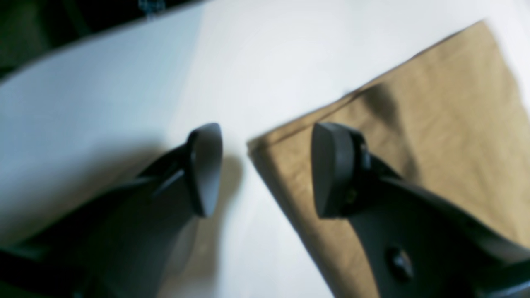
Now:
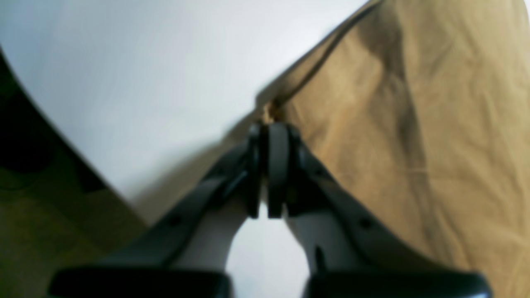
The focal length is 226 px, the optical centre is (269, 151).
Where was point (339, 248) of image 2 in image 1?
on the gripper
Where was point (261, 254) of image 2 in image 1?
out of view
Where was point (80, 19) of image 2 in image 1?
out of view
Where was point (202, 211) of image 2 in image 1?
on the gripper
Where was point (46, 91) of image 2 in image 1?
out of view
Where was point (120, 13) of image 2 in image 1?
out of view
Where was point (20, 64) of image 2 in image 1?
out of view
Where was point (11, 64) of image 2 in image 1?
out of view
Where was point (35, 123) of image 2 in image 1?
out of view
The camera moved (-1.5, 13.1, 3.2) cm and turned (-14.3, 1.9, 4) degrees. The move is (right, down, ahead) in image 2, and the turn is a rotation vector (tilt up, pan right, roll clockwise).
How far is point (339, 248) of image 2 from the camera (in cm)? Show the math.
Same point in image 1: it moves with the camera, so can't triangulate
Estimated depth ≈ 6.4 cm
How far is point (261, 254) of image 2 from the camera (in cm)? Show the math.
Same point in image 1: out of view, so can't triangulate
Estimated depth ≈ 14.3 cm
